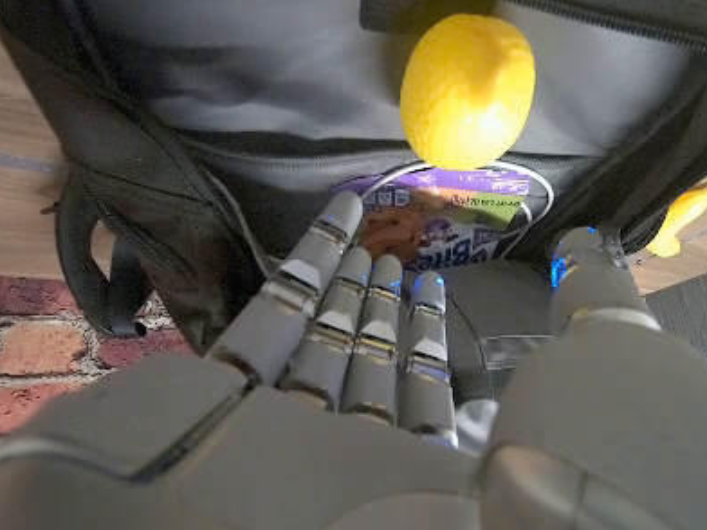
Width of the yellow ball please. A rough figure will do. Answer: 5 centimeters.
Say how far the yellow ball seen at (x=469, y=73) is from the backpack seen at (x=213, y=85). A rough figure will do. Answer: 12 centimeters.
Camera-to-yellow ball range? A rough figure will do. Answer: 16 centimeters.
